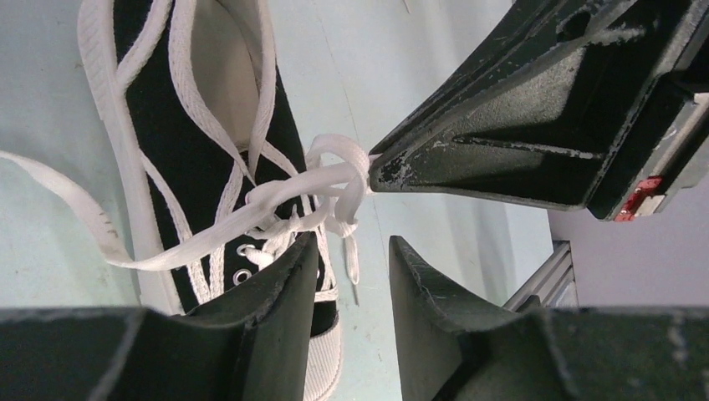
- Is the spot at (324, 17) at a shallower depth than the spot at (185, 82)?
(A) Yes
(B) No
- B
- Please tell me the depth of the spot at (267, 314) as seen from the camera.
(A) 0.037m
(B) 0.138m
(C) 0.072m
(D) 0.266m
- C
- Work out which of the spot at (619, 88) and the spot at (138, 162) is closer to the camera.
(A) the spot at (619, 88)
(B) the spot at (138, 162)
- A
- In terms of depth, which comes first from the camera: the spot at (374, 198) or the spot at (592, 44)?
(A) the spot at (374, 198)
(B) the spot at (592, 44)
- B
- What's the as-the-crow-flies distance from the spot at (267, 314) to the spot at (185, 82)?
(A) 0.050m
(B) 0.025m
(C) 0.102m
(D) 0.012m
- C
